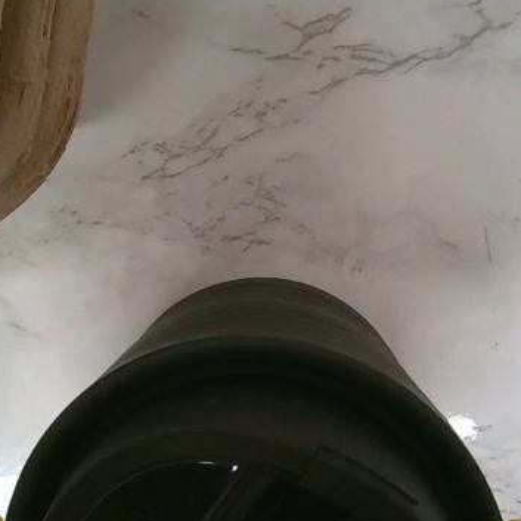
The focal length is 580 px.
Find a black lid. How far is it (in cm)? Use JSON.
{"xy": [253, 501], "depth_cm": 8.3}
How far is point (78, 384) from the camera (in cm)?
18.1
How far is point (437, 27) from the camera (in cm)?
15.5
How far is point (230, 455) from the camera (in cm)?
8.2
